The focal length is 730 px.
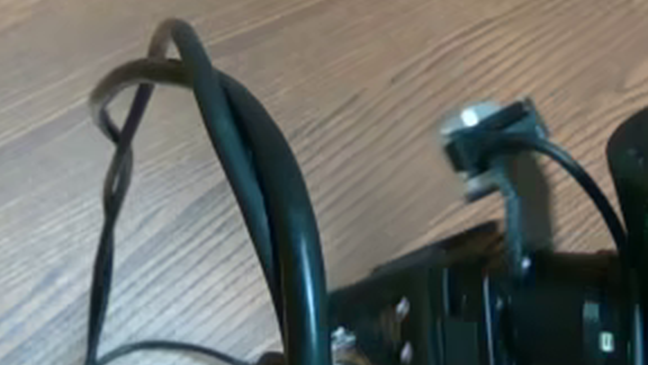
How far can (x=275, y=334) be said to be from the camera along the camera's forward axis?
1.685ft

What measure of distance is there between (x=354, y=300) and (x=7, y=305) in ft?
0.81

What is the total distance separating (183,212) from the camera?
527 millimetres

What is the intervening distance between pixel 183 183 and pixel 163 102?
68 millimetres

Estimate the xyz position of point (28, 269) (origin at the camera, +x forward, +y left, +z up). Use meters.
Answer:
(0.484, 0.195, -0.057)

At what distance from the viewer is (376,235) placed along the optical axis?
1.848 ft

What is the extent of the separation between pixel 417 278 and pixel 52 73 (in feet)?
1.14

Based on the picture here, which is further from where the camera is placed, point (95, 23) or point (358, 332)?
point (95, 23)

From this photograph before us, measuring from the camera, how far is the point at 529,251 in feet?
1.11

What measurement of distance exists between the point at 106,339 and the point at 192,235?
0.296ft

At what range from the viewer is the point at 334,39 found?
0.62 m

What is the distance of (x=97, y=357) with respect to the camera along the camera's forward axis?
0.48 metres

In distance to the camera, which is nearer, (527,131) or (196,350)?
(527,131)

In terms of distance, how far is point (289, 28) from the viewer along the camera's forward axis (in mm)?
612

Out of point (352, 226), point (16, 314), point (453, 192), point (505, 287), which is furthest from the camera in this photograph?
point (453, 192)

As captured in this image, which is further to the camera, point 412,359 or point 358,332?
point 358,332

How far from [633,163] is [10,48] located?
45.1 cm

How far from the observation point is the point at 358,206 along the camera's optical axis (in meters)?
0.57

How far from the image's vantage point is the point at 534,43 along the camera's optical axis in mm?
683

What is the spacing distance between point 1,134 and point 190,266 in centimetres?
16.3

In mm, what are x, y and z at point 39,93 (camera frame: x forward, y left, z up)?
(530, 208, 65)

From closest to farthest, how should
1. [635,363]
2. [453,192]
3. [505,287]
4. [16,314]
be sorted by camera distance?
[635,363]
[505,287]
[16,314]
[453,192]

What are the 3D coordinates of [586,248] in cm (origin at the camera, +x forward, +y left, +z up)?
(61.3, -21.8, -5.5)
